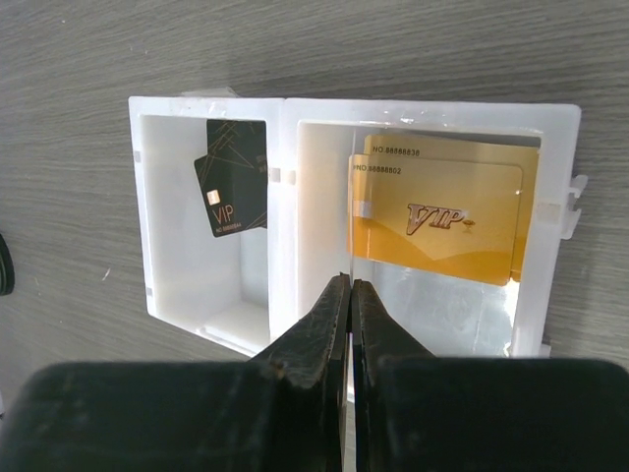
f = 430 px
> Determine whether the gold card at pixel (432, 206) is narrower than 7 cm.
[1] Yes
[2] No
[1] Yes
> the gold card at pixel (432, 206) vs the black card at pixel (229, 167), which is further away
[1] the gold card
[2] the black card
[2] the black card
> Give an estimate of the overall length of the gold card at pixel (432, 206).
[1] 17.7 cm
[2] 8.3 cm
[2] 8.3 cm
